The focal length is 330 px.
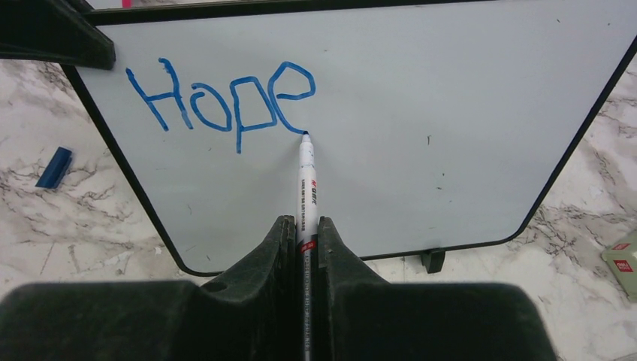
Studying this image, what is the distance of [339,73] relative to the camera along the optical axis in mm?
170

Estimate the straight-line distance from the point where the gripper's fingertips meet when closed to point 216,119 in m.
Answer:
0.082

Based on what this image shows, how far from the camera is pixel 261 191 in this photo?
0.222 metres

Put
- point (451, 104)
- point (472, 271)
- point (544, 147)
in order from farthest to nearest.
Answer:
point (472, 271) > point (544, 147) > point (451, 104)

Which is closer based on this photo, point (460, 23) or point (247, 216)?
point (460, 23)

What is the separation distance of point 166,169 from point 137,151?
0.063 ft

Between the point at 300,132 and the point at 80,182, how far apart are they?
0.247 meters

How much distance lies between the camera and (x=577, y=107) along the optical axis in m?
0.201

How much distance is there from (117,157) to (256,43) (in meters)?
0.108

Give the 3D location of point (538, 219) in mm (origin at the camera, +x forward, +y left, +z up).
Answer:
(339, -229, -38)

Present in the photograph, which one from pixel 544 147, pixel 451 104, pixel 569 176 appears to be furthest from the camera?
pixel 569 176

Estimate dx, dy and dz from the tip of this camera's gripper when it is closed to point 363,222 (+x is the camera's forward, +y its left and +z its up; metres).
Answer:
(0.107, -0.039, -0.013)

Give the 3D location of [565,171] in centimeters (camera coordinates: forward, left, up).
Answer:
(35.3, -26.8, 1.3)

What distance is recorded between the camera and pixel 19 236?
29.4 centimetres

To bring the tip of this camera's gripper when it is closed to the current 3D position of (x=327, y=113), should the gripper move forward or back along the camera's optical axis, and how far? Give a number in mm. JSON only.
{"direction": "forward", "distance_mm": 37}

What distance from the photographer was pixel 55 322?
0.103 feet

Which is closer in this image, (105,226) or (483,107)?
(483,107)

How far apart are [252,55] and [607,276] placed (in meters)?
0.404

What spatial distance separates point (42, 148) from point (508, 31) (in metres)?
0.396

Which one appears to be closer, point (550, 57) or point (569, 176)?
point (550, 57)

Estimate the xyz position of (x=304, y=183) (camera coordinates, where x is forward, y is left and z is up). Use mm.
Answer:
(160, 8, -1)

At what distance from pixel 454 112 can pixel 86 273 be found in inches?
13.06

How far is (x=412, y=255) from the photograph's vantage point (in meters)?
0.296

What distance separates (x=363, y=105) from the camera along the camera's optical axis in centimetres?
18.5

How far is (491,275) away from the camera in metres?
0.322

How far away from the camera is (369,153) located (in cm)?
21.0

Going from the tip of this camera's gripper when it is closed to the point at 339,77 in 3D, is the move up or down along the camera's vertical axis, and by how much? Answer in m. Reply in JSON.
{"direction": "up", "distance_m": 0.074}
